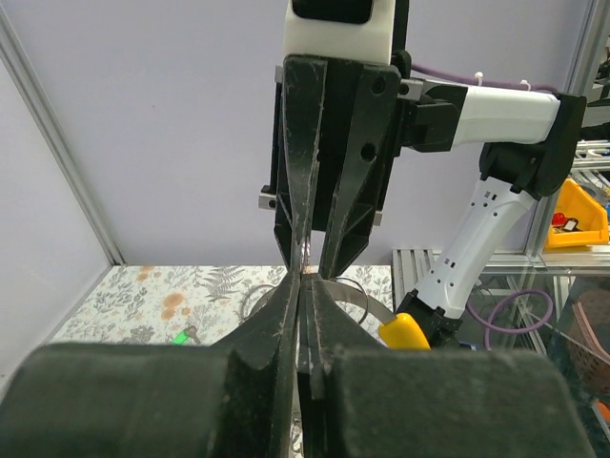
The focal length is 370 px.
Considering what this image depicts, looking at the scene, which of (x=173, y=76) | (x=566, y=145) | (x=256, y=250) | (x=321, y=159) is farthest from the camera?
(x=256, y=250)

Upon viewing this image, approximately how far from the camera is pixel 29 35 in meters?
0.704

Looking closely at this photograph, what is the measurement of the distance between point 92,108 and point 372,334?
0.732m

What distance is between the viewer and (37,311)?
77.6cm

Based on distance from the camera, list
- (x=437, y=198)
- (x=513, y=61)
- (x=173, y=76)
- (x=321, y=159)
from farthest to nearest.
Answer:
(x=437, y=198)
(x=173, y=76)
(x=513, y=61)
(x=321, y=159)

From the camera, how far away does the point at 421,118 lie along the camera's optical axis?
29.2 centimetres

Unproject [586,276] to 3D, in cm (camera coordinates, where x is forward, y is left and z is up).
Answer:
(75.8, -57.8, -8.7)

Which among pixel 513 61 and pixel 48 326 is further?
pixel 48 326

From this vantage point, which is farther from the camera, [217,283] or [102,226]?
[102,226]

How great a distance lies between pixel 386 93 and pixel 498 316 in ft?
2.157

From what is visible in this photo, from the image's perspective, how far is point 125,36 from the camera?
0.684 metres

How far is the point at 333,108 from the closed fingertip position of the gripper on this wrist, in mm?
97

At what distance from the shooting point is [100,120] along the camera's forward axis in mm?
787

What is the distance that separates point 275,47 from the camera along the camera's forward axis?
2.172 feet

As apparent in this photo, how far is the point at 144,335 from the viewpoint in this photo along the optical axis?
0.745m

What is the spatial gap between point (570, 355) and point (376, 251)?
0.429m

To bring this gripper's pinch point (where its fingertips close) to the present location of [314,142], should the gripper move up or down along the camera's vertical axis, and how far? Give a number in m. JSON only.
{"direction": "up", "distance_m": 0.064}

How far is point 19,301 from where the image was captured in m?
0.736

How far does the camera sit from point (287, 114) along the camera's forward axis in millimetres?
187

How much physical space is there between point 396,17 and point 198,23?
51.9 cm

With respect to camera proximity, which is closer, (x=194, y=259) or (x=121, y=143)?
(x=121, y=143)

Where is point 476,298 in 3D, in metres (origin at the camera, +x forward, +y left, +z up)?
(0.748, -0.342, -0.130)

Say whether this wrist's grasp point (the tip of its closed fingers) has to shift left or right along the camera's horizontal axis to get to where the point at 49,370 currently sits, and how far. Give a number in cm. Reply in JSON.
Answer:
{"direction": "left", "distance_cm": 1.9}

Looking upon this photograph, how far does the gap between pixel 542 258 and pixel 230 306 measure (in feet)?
2.234

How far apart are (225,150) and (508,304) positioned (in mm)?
650

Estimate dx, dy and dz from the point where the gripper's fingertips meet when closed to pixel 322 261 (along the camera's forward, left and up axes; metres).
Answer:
(0.025, -0.011, 0.006)

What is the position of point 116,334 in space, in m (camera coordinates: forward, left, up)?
(0.757, 0.392, -0.206)
